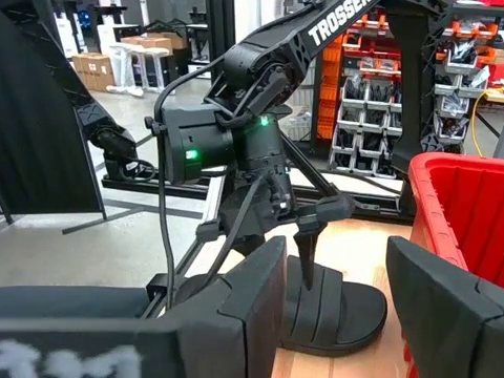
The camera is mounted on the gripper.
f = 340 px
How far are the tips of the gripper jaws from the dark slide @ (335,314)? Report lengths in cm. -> Distance from the fingertips to the dark slide @ (335,314): 31.1cm.
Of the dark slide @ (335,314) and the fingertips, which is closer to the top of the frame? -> The fingertips are closer to the top edge than the dark slide @ (335,314).
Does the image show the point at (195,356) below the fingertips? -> Yes.
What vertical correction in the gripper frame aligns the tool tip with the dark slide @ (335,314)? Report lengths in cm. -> It's 21.6cm down.
